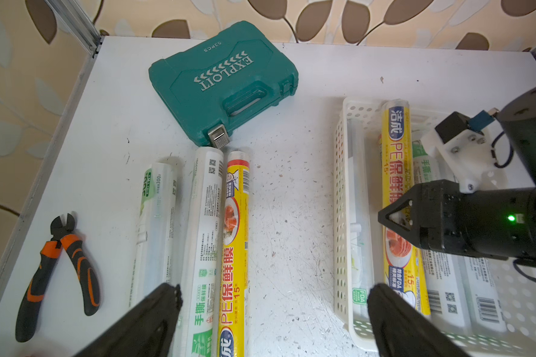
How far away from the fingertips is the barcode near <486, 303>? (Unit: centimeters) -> 36.4cm
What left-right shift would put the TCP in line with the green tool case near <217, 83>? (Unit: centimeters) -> left: 10.6cm
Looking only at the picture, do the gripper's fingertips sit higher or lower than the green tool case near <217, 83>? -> lower
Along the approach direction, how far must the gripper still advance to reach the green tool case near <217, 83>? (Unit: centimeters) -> 35.2cm
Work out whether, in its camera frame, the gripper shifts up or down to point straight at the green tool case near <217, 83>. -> up
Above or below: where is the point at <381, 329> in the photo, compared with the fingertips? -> below
